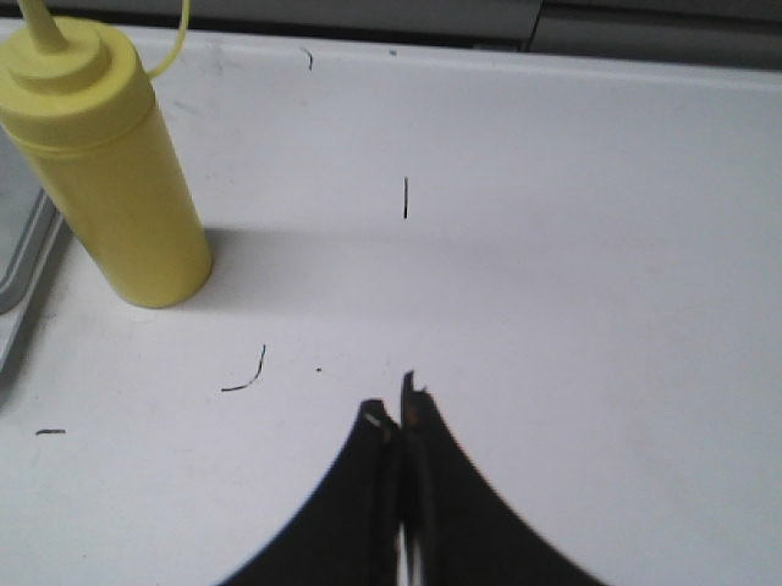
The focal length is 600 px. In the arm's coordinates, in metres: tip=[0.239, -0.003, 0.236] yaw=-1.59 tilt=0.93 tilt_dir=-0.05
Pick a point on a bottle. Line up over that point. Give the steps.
Bottle: pixel (108, 165)
Going straight down, the gripper lands at: (385, 580)
Error right in the picture ≈ -0.121 m
Error up in the picture ≈ 0.149 m
Picture right, in the arm's axes = (cos(yaw), sin(yaw)) = (cos(-1.59), sin(-1.59)) = (-0.019, -1.000)
Picture up, in the arm's axes = (-sin(yaw), cos(yaw)) = (1.000, -0.019)
Move = error right × picture right + error up × picture up = -0.121 × (-0.019, -1.000) + 0.149 × (1.000, -0.019) = (0.151, 0.118) m
New position = tip + move = (0.239, -0.003) + (0.151, 0.118) = (0.390, 0.115) m
Length of the move = √(0.151² + 0.118²) = 0.192 m
Lined up before the move (within 0.02 m)? 0.192 ≥ 0.02, so no
